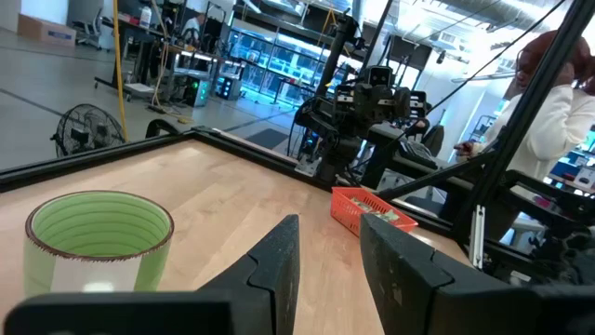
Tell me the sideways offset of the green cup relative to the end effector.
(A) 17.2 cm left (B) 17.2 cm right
(A)
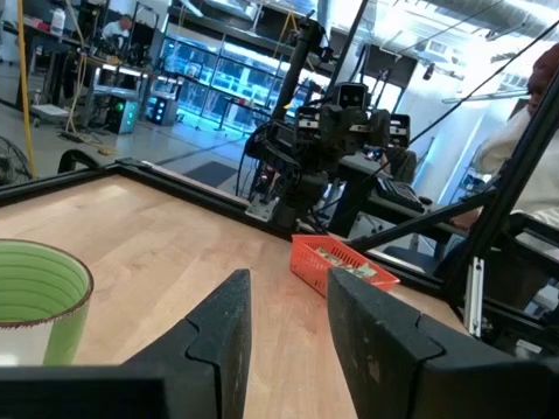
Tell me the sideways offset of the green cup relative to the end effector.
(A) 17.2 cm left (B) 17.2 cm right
(A)
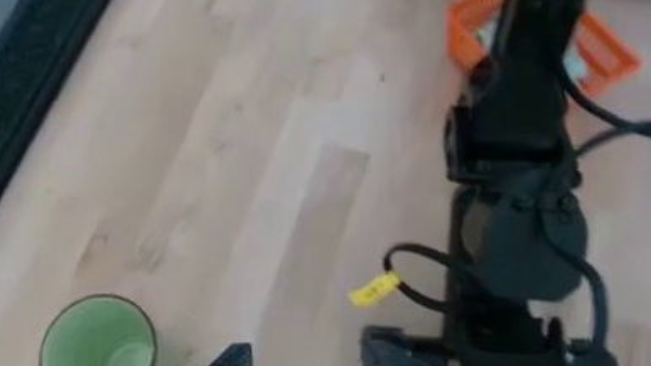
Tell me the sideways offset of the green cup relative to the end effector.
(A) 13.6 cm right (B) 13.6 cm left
(B)
